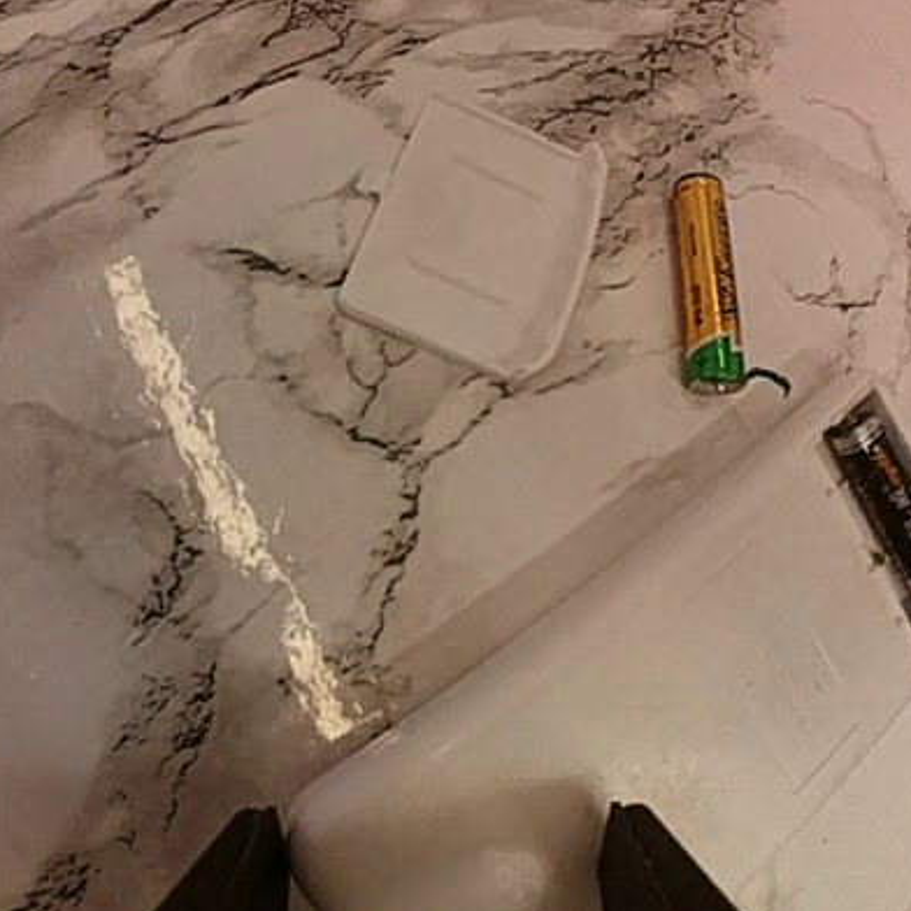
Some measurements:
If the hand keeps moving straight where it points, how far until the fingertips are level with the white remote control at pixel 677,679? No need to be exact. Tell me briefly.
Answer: 2 centimeters ahead.
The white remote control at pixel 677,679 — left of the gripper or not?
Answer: no
